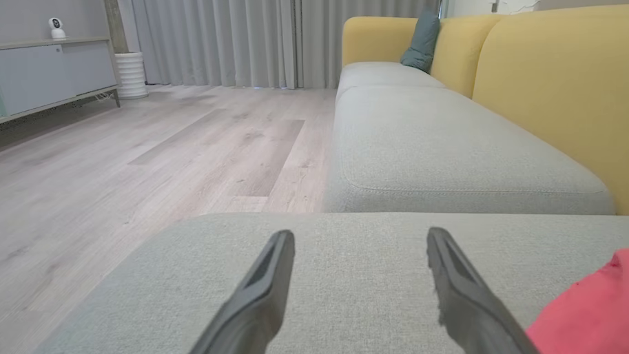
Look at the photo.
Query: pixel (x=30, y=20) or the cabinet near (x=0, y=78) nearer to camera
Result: The cabinet near (x=0, y=78).
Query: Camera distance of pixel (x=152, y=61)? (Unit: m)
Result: 3.875 m.
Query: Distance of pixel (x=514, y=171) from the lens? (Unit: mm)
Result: 616 mm.
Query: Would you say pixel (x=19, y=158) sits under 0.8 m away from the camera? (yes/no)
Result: No.
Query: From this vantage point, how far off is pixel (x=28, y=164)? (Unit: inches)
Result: 67.5 in.
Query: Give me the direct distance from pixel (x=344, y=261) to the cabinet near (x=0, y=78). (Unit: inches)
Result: 92.0 in.
